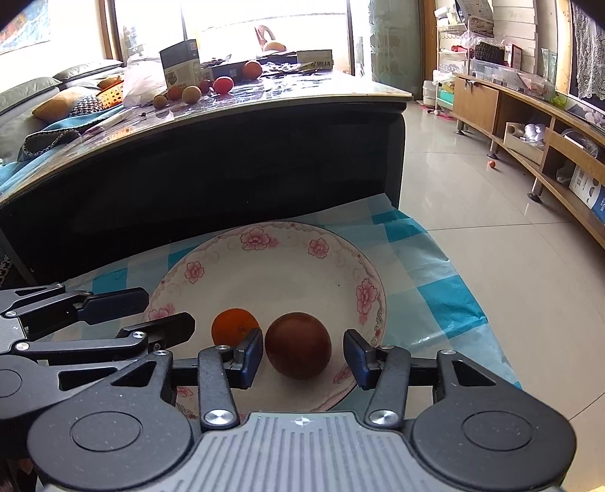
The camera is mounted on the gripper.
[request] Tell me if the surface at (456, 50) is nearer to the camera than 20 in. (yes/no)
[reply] no
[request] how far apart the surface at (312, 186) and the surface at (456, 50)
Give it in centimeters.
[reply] I'd say 187.9 cm.
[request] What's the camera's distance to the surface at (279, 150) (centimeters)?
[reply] 24.1 cm from the camera.
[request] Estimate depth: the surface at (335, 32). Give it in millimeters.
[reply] It's about 1786 mm away.
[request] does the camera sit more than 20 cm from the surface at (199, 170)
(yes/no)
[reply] yes
